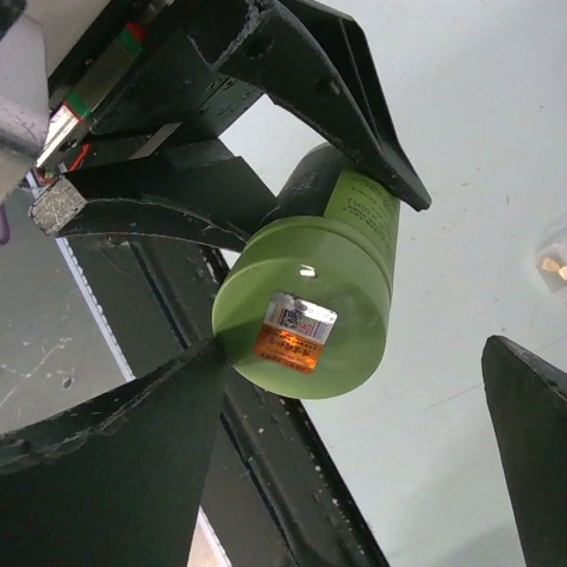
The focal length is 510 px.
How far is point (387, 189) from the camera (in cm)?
19.7
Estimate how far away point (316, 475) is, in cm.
45.6
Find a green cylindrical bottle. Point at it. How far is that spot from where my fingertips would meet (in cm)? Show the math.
Where the fingertips would meet: pixel (353, 342), depth: about 14.9 cm
Green cylindrical bottle: pixel (300, 313), depth: about 13.4 cm
Forward = object depth - fingertip depth = 13.4 - 14.9 = -1.5 cm
Right of the fingertips: about -1.4 cm
Down from the fingertips: about -0.9 cm
Distance = sqrt(forward^2 + right^2 + down^2) = sqrt((-1.5)^2 + (-1.4)^2 + (-0.9)^2) = 2.2 cm
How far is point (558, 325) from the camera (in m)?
0.421
